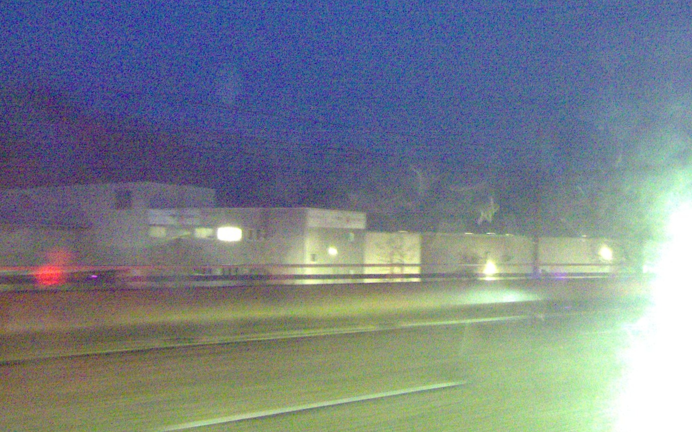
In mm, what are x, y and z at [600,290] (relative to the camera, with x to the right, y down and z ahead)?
(6321, 1770, 11496)

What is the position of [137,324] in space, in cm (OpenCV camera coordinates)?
(-293, 150, 727)

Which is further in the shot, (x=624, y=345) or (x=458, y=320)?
(x=458, y=320)

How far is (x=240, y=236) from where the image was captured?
165 feet

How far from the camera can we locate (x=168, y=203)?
6272 cm

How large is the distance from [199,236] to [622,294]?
47657mm

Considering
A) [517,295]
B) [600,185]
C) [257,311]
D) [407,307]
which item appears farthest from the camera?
[600,185]

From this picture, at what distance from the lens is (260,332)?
7843 millimetres

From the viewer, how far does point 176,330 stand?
7467mm

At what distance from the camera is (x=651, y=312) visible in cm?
1051

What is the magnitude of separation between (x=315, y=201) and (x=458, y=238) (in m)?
19.3

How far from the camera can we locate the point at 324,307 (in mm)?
8499

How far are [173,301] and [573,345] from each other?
605 centimetres

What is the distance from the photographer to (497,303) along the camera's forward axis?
1004 cm

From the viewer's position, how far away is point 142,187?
60367 mm

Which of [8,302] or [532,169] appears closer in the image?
[8,302]

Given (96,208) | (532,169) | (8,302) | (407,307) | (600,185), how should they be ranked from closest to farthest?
(8,302)
(407,307)
(532,169)
(600,185)
(96,208)

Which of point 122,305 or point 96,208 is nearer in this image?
point 122,305

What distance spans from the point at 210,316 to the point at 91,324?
1.55 meters

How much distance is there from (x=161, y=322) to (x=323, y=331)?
8.07 ft

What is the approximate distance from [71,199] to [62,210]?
8.68ft

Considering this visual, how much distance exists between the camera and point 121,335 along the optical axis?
7108 millimetres

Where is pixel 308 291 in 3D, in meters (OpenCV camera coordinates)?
(-0.63, 1.24, 8.43)
